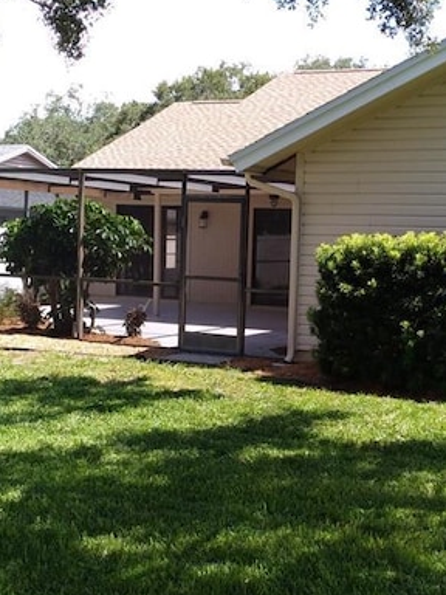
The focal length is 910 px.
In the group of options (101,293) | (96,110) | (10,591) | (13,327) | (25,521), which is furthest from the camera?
(96,110)

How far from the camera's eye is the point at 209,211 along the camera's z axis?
21.9 meters

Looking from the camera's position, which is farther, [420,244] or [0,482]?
[420,244]

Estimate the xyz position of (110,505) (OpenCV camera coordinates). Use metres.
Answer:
(-0.64, 1.19, 5.13)

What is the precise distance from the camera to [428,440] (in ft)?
22.8

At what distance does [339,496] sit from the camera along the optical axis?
5.35 m

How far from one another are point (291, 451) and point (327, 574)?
8.40 feet

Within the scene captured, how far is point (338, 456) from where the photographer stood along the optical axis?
21.1 feet

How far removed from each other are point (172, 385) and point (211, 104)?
14871 millimetres

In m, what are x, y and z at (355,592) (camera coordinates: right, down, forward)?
(0.57, 1.27, 3.81)

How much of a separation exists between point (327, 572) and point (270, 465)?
209 centimetres

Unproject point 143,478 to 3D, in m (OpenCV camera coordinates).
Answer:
(-0.51, 1.16, 5.76)

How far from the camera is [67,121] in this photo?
81279mm

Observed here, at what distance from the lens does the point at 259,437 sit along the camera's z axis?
23.4ft

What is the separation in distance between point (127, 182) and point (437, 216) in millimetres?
6299

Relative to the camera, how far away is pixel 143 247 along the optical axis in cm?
1591

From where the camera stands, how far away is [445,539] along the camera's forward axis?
4.52m

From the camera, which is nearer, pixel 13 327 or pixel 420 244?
pixel 420 244

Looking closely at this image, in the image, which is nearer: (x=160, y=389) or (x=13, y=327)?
(x=160, y=389)

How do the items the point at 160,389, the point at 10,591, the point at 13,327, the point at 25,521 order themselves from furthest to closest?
1. the point at 13,327
2. the point at 160,389
3. the point at 25,521
4. the point at 10,591

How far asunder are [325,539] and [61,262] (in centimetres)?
1147

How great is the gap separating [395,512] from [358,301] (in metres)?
4.88

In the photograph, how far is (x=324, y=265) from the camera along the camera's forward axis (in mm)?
10131
